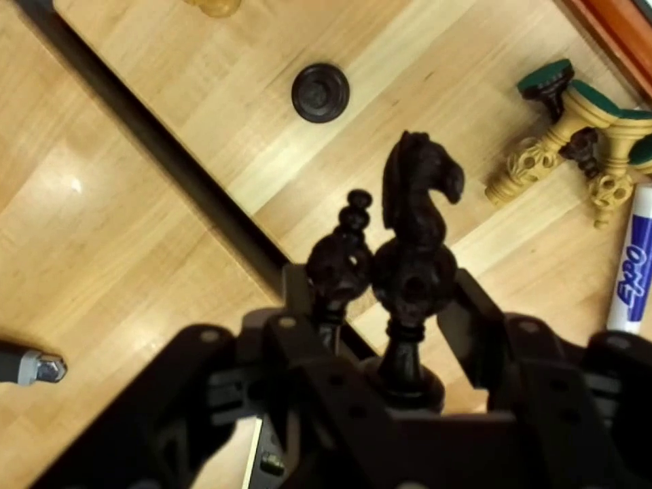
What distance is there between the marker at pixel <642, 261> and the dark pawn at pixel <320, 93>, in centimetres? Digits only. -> 21.3
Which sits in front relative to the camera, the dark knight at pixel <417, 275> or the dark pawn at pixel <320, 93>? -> dark knight
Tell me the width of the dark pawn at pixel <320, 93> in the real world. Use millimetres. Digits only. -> 36
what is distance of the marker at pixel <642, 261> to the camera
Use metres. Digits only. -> 0.289
